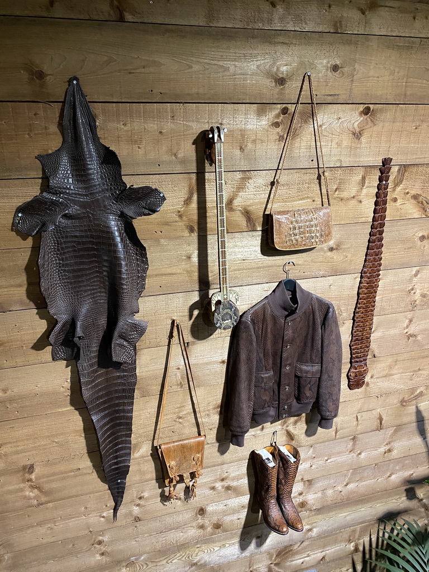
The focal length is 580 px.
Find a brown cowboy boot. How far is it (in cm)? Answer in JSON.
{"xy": [269, 491], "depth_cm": 274.6}
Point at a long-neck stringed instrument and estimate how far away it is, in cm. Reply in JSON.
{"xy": [225, 295], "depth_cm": 238.5}
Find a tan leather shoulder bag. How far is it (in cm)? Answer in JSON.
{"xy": [182, 448], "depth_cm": 257.5}
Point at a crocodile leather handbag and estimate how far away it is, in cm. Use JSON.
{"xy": [301, 219], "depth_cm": 240.9}
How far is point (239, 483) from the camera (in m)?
2.842
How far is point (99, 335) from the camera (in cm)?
232.6
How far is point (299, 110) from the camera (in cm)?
235.2
